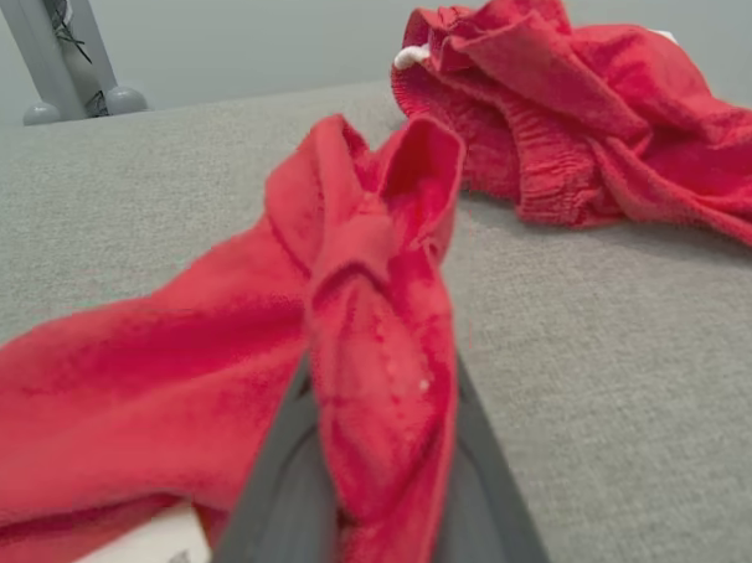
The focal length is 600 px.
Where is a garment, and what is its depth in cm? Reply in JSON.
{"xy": [602, 138], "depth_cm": 20.6}
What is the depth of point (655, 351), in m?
0.183
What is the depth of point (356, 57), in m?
0.680
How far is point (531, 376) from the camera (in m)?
0.177
